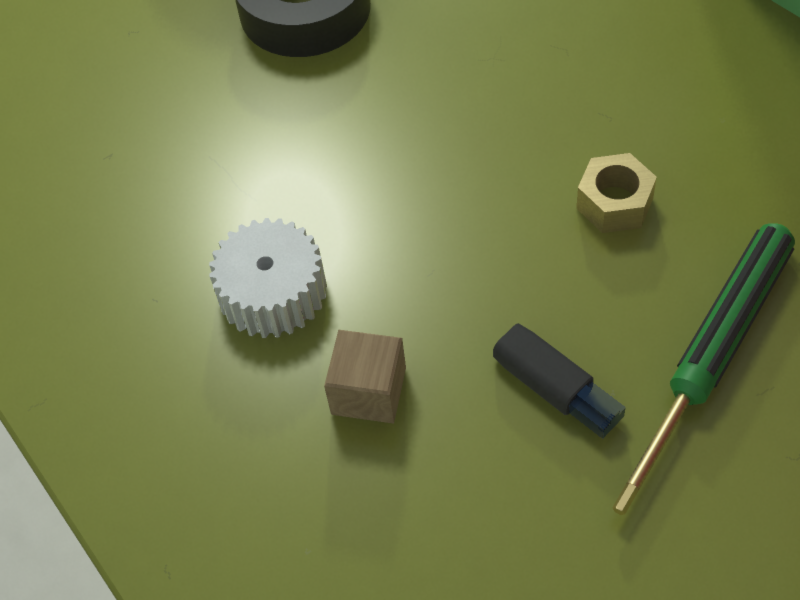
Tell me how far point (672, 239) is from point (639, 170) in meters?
0.029

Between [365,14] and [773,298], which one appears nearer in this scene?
[773,298]

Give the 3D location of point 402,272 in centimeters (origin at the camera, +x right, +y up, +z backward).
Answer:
(0.1, 1.0, -48.1)

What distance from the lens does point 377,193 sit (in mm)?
502

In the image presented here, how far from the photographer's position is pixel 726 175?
496 millimetres

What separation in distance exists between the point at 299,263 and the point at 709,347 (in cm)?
14.7

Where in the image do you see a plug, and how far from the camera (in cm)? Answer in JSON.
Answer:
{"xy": [557, 379], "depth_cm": 43.9}

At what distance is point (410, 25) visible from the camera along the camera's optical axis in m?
0.549

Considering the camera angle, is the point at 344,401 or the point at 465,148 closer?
the point at 344,401

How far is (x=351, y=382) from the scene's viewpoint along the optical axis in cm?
43.2

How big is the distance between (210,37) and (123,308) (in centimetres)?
13.8

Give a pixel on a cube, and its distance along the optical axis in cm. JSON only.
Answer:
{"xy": [365, 376], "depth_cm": 43.3}

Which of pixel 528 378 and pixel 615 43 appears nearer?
pixel 528 378

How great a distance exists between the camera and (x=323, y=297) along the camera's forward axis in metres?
0.477

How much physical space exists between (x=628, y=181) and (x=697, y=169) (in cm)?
3.0

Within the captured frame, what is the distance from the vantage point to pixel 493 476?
0.434m

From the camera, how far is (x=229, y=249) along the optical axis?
0.470 metres

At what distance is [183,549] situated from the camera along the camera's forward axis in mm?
428

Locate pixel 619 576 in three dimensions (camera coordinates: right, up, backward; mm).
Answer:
(70, -88, -413)
